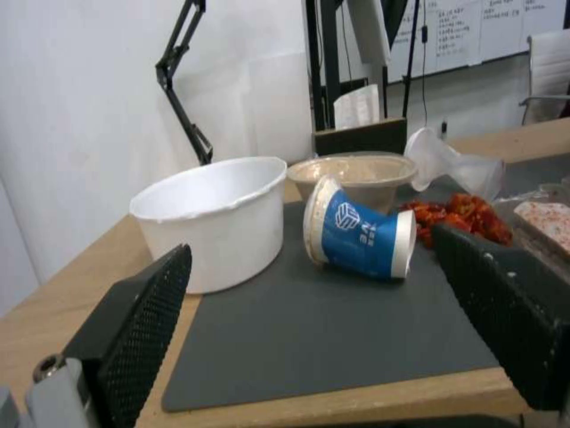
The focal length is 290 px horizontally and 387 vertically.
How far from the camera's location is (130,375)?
7.8 cm

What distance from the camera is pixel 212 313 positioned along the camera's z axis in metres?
0.347

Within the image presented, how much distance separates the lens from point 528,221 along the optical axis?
1.166 feet

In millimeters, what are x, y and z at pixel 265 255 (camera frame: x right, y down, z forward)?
(-25, 38, 398)

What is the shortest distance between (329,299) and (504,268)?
250 mm

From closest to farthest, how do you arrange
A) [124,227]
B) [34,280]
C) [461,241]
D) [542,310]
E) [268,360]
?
[542,310]
[461,241]
[268,360]
[124,227]
[34,280]

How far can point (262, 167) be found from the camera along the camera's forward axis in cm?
50.4

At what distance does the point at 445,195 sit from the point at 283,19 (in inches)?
20.26

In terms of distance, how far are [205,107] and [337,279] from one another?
615mm

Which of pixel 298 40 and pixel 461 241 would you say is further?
pixel 298 40

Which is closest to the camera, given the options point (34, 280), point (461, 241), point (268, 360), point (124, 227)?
point (461, 241)

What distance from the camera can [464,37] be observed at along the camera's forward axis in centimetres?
235.6

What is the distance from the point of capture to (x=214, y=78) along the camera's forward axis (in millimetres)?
792

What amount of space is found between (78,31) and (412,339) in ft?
3.126

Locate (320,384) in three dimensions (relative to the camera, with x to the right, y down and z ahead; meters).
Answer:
(0.031, 0.103, 0.240)

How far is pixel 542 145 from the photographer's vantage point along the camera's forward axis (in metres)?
0.645

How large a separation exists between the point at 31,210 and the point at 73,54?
41.1cm

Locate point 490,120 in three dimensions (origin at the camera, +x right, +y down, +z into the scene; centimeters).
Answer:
(196.1, -69.8, 271.9)

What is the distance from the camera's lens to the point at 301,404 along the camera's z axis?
23.1 centimetres

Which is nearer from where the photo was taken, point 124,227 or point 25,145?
point 124,227

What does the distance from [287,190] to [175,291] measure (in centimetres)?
58.2

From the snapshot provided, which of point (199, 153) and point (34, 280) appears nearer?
point (199, 153)

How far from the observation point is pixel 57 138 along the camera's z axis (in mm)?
847
